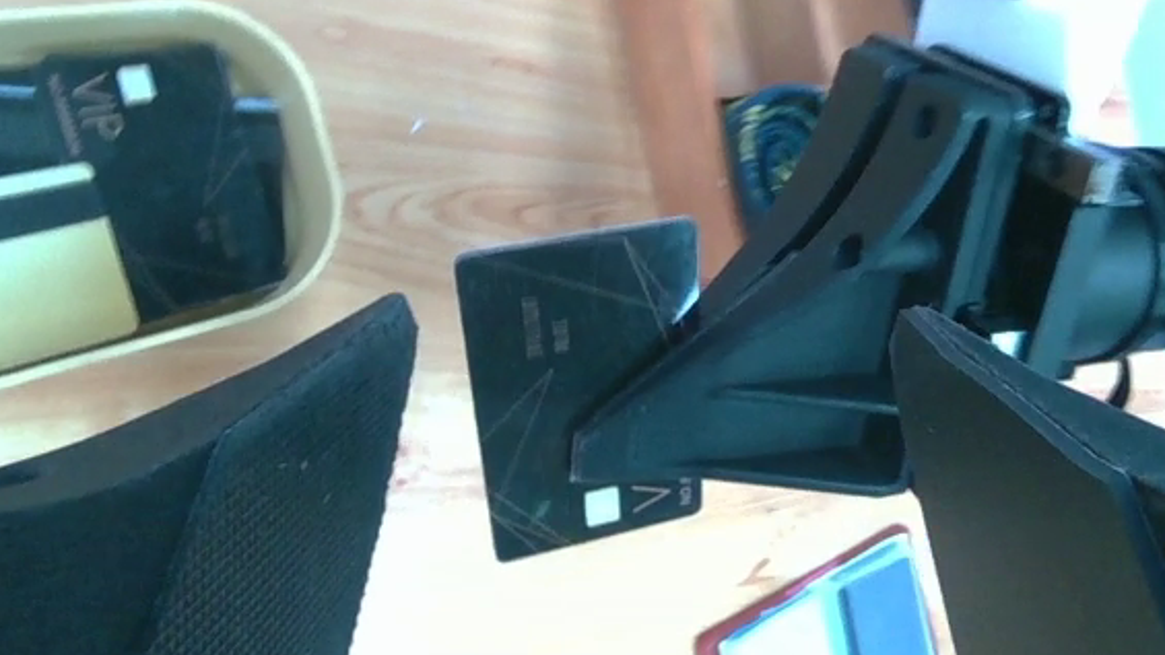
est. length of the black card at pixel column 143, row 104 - 8 centimetres
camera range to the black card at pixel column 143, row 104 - 28 centimetres
